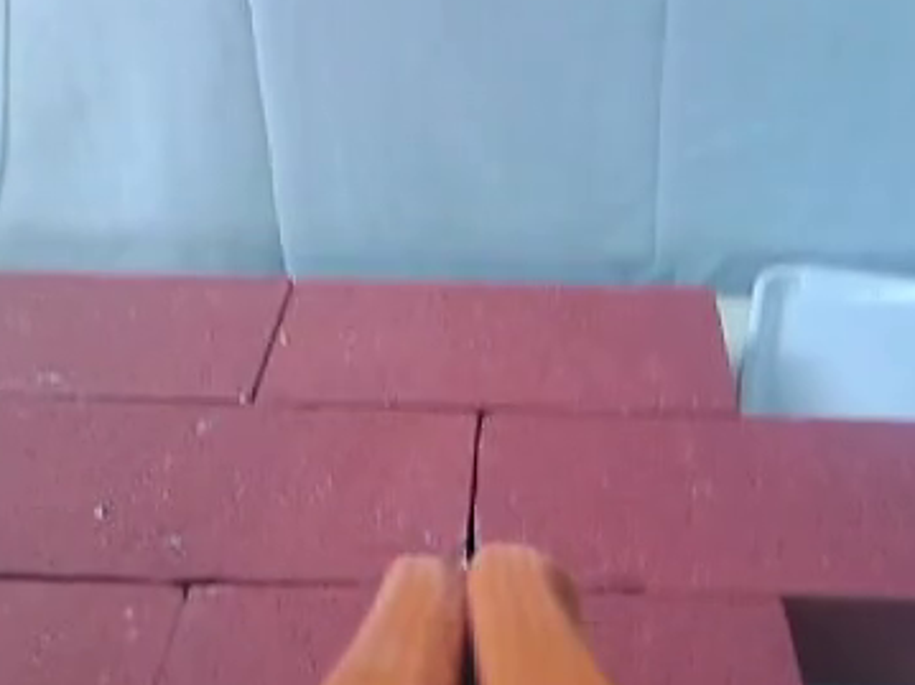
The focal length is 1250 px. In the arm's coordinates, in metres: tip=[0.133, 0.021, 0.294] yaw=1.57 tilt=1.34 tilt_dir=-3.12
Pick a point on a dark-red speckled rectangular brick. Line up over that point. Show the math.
Dark-red speckled rectangular brick: at (898, 546)
Where the gripper would land: below the picture
Gap right in the picture ≈ 0.166 m
Gap up in the picture ≈ 0.298 m
Picture right, in the arm's axes = (cos(yaw), sin(yaw)) = (cos(1.57), sin(1.57)) = (0.001, 1.000)
Picture up, in the arm's axes = (-sin(yaw), cos(yaw)) = (-1.000, 0.001)
Move = gap right × picture right + gap up × picture up = 0.166 × (0.001, 1.000) + 0.298 × (-1.000, 0.001) = (-0.298, 0.166) m
New position = tip + move = (0.133, 0.021) + (-0.298, 0.166) = (-0.165, 0.187) m
Distance to move = √((-0.298)² + 0.166²) = 0.341 m
Lined up before the move (within 0.02 m)? 0.341 ≥ 0.02, so no
